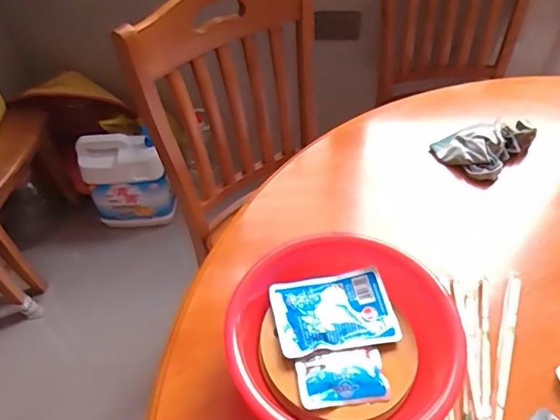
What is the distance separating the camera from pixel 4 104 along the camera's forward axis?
132.4cm

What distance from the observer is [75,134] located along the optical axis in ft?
4.818

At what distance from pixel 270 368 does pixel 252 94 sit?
67.2 cm

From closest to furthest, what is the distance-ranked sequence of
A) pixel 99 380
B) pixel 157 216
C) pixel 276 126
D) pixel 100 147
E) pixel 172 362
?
pixel 172 362 < pixel 276 126 < pixel 99 380 < pixel 100 147 < pixel 157 216

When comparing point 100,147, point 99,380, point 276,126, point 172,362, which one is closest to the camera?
point 172,362

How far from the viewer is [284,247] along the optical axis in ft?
1.759

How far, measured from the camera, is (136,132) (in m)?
1.498

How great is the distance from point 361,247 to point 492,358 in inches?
7.09

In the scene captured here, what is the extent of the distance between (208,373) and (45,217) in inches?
47.68

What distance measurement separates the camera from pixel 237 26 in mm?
885

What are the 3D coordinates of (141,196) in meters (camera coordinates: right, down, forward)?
(-0.455, -0.045, 1.508)

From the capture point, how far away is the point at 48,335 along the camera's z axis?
4.404 feet

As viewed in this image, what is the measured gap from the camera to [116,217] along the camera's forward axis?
1540 mm

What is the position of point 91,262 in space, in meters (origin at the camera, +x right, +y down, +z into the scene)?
(-0.663, 0.184, 1.616)

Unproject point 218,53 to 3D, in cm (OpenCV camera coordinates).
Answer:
(-11.9, -30.4, 89.2)

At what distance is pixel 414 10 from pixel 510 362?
40.61 inches

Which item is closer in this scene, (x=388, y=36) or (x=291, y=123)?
(x=291, y=123)

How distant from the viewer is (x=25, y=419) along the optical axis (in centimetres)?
120.9

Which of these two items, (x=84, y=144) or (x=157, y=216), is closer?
(x=84, y=144)

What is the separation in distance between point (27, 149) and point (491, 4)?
1312mm

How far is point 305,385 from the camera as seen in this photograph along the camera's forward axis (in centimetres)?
46.4

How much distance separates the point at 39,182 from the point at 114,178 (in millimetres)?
236

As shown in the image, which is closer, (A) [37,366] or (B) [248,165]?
(B) [248,165]
